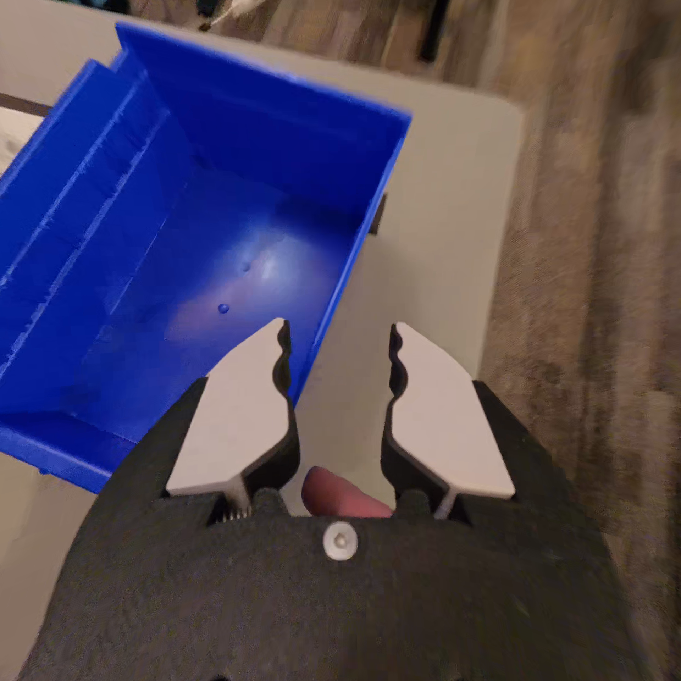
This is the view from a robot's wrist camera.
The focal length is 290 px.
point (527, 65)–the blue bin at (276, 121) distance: 174.1 cm
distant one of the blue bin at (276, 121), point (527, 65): point (527, 65)
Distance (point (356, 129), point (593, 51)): 195.8 cm
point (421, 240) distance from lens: 27.6 cm
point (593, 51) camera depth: 129.4 cm
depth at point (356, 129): 20.0 cm
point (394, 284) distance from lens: 26.8 cm
